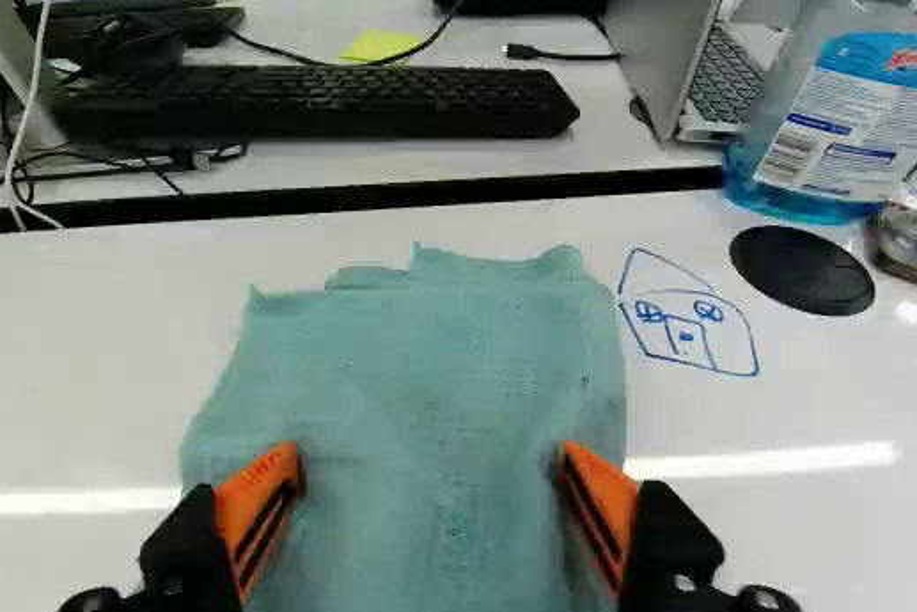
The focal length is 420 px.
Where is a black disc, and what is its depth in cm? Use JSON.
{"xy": [802, 270], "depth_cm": 28.2}
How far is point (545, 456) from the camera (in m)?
0.19
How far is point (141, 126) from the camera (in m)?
0.35
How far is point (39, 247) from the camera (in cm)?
28.7
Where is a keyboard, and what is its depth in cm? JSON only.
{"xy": [199, 102], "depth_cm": 35.5}
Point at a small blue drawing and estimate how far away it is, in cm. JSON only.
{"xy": [683, 323], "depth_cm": 26.0}
